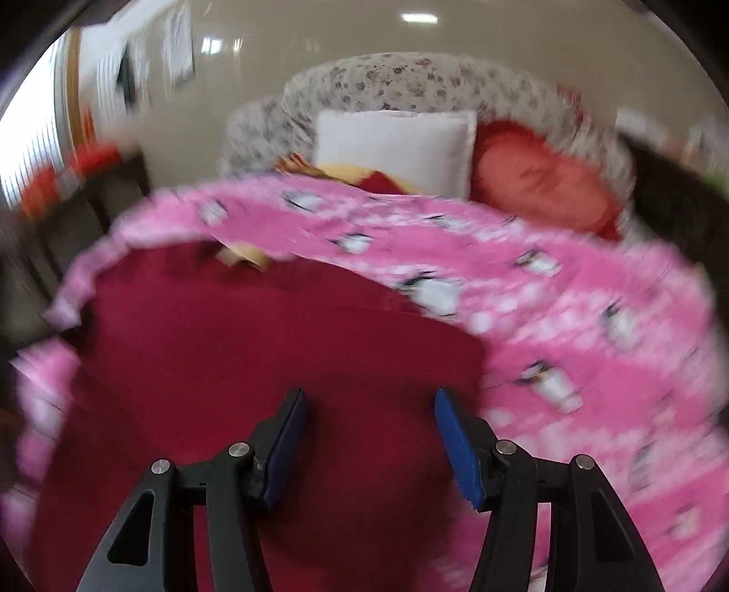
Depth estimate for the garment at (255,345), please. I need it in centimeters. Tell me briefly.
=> The depth is 15.1cm.
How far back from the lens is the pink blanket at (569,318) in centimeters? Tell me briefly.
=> It's about 19.0cm away.
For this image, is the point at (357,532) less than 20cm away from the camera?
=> yes
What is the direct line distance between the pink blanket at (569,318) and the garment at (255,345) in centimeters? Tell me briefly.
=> It's about 23.6cm.
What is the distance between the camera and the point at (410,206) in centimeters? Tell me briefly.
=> Roughly 34.8cm.
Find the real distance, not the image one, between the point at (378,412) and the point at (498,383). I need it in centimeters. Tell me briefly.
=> My estimate is 8.0cm.
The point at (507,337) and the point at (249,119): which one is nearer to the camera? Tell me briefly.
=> It looks like the point at (507,337) is nearer.
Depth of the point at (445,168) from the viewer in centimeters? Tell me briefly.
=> Looks like 54.4cm.
